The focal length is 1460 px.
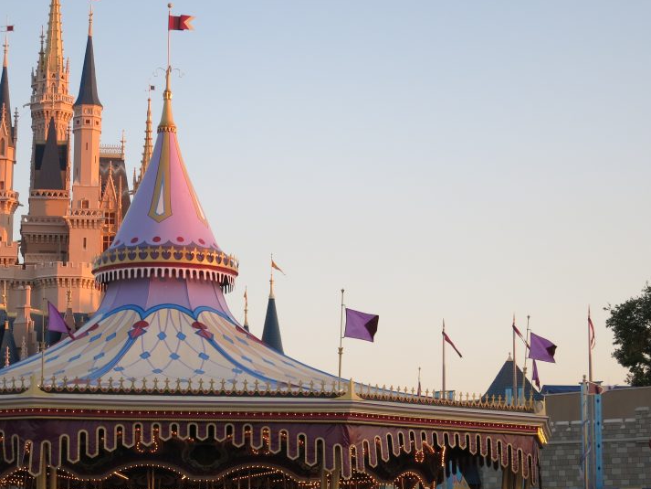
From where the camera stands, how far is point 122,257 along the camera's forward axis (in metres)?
29.6

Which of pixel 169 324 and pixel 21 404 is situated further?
pixel 169 324

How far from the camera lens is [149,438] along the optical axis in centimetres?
2496

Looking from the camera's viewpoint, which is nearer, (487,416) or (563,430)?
(487,416)

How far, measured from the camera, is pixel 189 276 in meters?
29.6

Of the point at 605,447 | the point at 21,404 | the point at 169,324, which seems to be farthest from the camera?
the point at 605,447

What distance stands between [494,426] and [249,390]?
17.6 feet

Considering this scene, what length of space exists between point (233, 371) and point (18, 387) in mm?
4280

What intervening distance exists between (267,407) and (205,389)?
1206mm

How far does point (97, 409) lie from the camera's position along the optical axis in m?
24.4

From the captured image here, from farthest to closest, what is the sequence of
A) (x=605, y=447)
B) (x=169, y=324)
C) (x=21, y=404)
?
(x=605, y=447) → (x=169, y=324) → (x=21, y=404)

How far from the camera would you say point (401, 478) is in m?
30.4

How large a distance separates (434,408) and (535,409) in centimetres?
334

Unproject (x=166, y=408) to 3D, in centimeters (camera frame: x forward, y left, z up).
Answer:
(2464, 269, -277)

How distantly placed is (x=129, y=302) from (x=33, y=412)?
18.3 ft

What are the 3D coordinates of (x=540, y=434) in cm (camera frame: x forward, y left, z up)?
(2935, -429, -380)

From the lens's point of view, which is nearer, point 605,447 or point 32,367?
point 32,367

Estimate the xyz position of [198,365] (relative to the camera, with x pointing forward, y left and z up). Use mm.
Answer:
(27317, 2378, -2259)

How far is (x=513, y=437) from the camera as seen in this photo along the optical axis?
28.6 m

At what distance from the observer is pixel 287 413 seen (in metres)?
25.0

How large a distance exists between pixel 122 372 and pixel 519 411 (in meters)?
7.78

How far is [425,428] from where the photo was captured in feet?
87.3

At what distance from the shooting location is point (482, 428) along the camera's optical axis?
90.9ft
